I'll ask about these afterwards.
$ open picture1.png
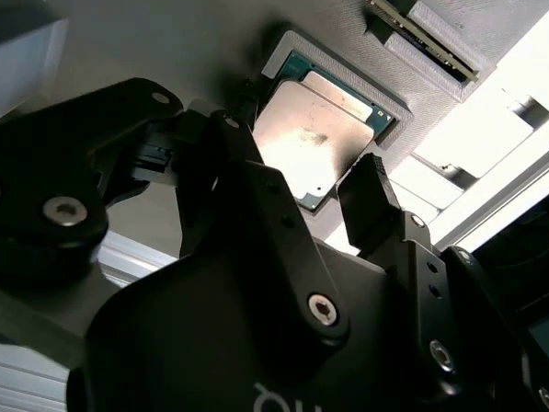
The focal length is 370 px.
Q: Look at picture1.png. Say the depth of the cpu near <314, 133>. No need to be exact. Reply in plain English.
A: The camera sees the cpu near <314, 133> at a depth of 5 inches.
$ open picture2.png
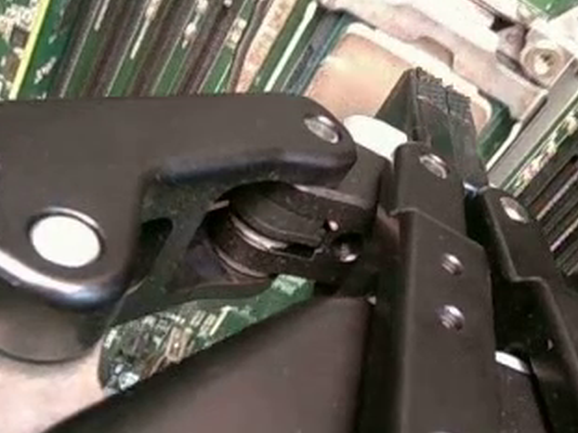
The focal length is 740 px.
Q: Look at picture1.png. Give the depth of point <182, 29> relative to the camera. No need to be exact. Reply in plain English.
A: From the lens, point <182, 29> is about 5 inches away.
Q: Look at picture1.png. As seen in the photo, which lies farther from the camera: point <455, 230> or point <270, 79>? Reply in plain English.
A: Checking point <455, 230> against point <270, 79>, the farther from the camera turns out to be point <455, 230>.
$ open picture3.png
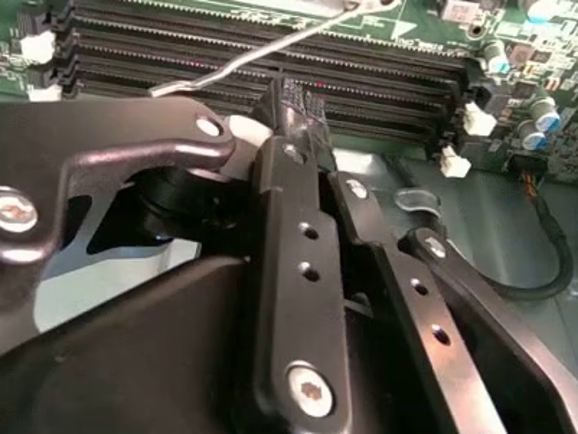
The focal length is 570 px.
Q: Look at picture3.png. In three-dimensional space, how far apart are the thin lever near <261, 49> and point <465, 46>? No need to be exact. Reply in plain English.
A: The straight-line distance between the thin lever near <261, 49> and point <465, 46> is 3 inches.
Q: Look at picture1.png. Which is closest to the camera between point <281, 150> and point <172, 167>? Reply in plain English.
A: Of point <281, 150> and point <172, 167>, nearest the camera position is point <172, 167>.
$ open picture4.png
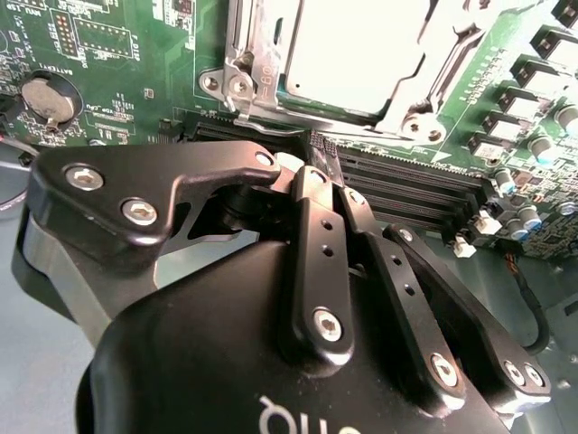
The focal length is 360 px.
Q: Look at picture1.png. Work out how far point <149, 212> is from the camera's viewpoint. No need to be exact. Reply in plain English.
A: In camera coordinates, point <149, 212> has a depth of 7 inches.
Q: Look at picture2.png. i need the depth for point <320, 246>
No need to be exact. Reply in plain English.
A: The distance from the camera to point <320, 246> is 5 inches.
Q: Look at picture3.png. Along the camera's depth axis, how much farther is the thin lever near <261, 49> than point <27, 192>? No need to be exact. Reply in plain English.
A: The thin lever near <261, 49> is farther from the camera than point <27, 192> by 5 inches.
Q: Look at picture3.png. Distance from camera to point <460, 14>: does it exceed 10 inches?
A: nope
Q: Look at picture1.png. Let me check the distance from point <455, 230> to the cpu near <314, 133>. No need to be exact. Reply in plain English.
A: The 3D distance between point <455, 230> and the cpu near <314, 133> comes to 4 inches.
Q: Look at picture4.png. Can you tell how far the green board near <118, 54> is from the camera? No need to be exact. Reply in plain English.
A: The distance from the camera to the green board near <118, 54> is 5 inches.
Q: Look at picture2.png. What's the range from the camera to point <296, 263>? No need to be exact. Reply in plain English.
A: Point <296, 263> is at a depth of 5 inches.
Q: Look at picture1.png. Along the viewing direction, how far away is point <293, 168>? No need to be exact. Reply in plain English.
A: The picture puts point <293, 168> at a depth of 6 inches.
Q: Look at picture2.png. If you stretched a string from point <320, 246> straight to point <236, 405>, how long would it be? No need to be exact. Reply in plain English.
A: The real-world distance between point <320, 246> and point <236, 405> is approximately 2 inches.
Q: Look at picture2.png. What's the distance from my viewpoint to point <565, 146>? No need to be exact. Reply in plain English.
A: The estimated depth of point <565, 146> from the camera is 7 inches.
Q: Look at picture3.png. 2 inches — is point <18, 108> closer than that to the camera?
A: nope
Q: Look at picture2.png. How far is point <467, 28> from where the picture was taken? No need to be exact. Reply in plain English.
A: Along the camera's viewing axis, point <467, 28> is 7 inches out.
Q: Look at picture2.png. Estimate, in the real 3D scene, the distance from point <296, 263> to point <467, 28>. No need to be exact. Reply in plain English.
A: The distance separating point <296, 263> and point <467, 28> is roughly 3 inches.
